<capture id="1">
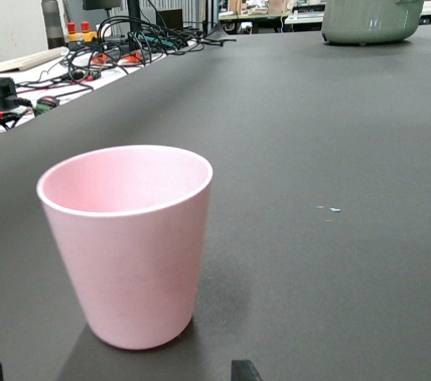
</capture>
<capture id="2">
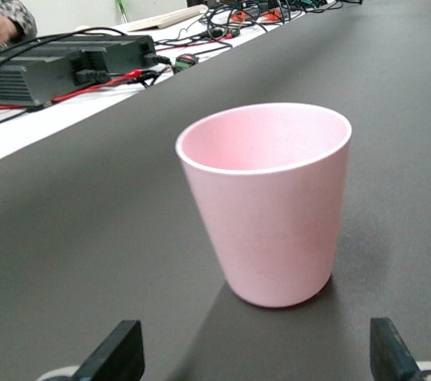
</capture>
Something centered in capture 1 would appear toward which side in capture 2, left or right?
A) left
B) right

B

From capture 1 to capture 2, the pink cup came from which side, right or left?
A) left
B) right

A

